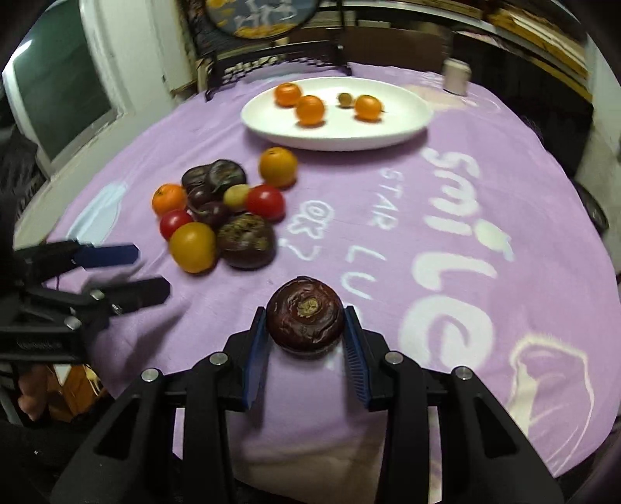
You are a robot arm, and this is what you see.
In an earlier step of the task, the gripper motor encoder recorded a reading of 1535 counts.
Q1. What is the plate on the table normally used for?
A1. Holding or serving food

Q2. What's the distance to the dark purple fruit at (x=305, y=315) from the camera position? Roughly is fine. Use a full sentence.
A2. The depth at the dark purple fruit at (x=305, y=315) is 0.11 m.

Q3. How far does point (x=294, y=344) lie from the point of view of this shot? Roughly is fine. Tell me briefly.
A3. The image puts point (x=294, y=344) at a depth of 0.11 m.

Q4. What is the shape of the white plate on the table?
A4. Round with a smooth rim

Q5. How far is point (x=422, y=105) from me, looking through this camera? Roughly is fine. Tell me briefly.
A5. The distance from the camera to point (x=422, y=105) is 0.25 m.

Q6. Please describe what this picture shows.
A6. A robotic gripper is positioned around a dark, round fruit on a table covered with a purple cloth, with a pile of assorted fruits and a white plate holding several small fruits beyond it.

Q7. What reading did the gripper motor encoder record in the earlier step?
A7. The gripper motor encoder recorded a reading of 1535 counts.

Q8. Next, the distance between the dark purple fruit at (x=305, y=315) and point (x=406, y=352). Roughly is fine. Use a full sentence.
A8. Between the dark purple fruit at (x=305, y=315) and point (x=406, y=352), the distance is 0.06 m.

